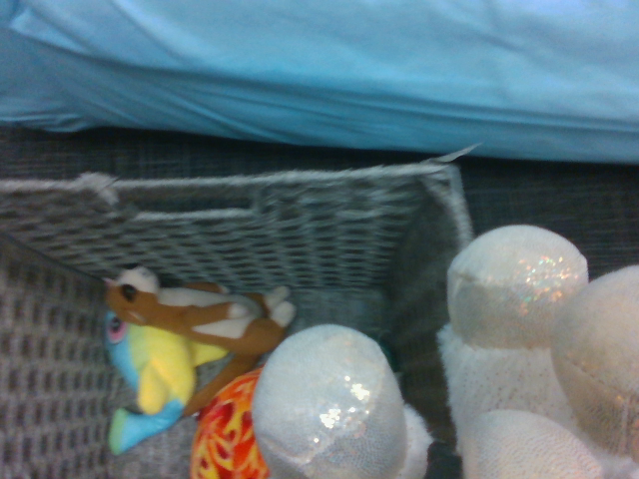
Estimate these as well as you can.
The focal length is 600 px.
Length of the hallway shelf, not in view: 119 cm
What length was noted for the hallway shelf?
119 cm
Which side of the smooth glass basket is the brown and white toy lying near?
The basket is woven, not glass; toy's near the back left.
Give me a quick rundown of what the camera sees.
A grey woven basket holds a few soft toys, including a brown and white one and a yellow and blue one. Shiny whitish rounded plush shapes fill the lower middle and right, and a padded fabric edge runs across the top. The image is a bit blurry.
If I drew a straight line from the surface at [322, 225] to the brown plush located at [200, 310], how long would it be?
~20.8 cm
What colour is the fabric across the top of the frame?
Light blue
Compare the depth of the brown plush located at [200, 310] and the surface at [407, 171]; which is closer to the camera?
the surface at [407, 171]
